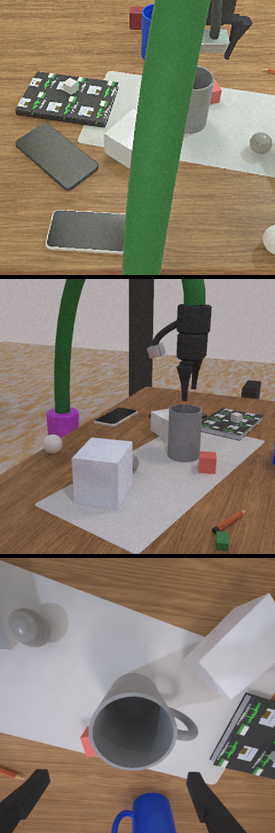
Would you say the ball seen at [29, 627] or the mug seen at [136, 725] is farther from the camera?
The mug
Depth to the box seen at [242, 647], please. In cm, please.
Approximately 15.9 cm
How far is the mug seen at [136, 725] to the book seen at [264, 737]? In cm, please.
Approximately 19.8 cm
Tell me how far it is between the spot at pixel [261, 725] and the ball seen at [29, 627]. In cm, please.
Approximately 32.1 cm
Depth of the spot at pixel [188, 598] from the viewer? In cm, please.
Approximately 19.4 cm
